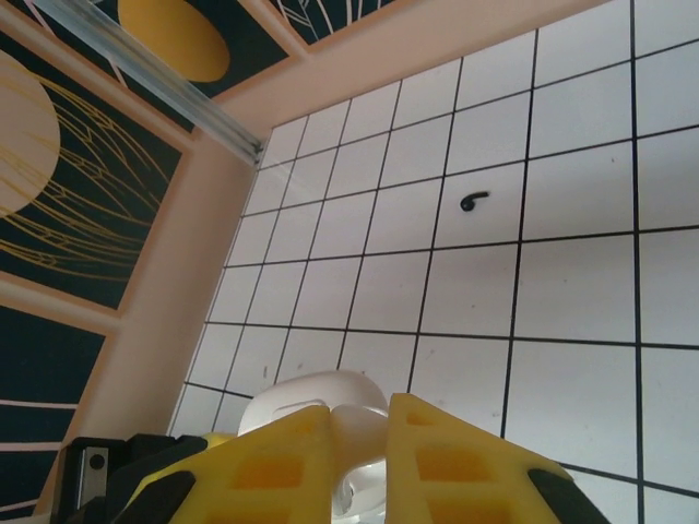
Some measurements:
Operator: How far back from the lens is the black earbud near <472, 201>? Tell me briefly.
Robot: Estimated at 0.484 metres.
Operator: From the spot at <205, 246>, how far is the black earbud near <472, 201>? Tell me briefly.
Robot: ~0.529 metres
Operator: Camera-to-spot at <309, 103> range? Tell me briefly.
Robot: The spot at <309, 103> sits about 0.765 metres away.
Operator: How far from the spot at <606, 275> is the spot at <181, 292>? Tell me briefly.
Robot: About 0.658 metres, straight-line.
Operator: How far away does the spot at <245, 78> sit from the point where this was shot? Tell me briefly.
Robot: That's 0.740 metres.
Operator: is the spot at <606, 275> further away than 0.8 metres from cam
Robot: No
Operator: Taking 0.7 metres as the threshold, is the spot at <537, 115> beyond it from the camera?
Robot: No
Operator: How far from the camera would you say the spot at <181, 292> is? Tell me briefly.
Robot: The camera is 0.770 metres from the spot at <181, 292>.
